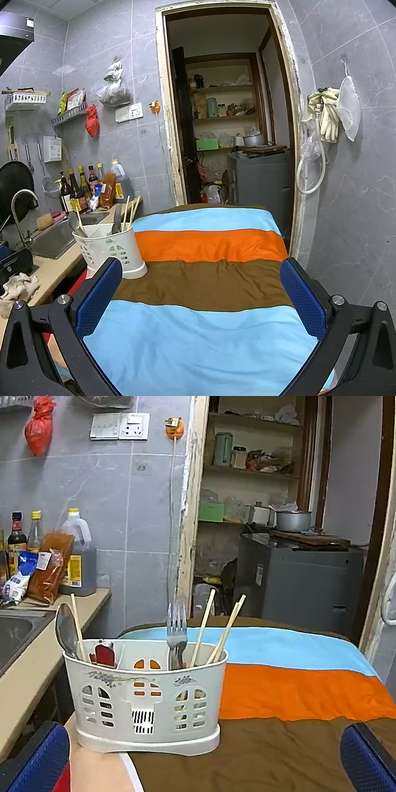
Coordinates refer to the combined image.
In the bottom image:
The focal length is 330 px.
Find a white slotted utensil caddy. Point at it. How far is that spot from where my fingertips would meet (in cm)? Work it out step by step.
Where the fingertips would meet: at (204, 716), depth ≈ 13.1 cm
White slotted utensil caddy: at (146, 702), depth ≈ 34.9 cm
Ahead = object depth - fingertip depth = 34.9 - 13.1 = 21.8 cm
Right of the fingertips ≈ -6.3 cm
Down from the fingertips ≈ 4.3 cm
Straight-line distance = sqrt(ahead^2 + right^2 + down^2) = sqrt(21.8^2 + (-6.3)^2 + 4.3^2) = 23.1 cm
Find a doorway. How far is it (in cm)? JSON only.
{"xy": [290, 499], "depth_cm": 216.9}
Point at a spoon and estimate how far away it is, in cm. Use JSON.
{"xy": [65, 625], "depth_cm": 34.5}
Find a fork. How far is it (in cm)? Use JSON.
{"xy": [176, 628], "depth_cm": 39.7}
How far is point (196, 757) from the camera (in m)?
0.38
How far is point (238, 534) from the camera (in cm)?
218.7
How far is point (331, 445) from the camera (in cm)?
175.1
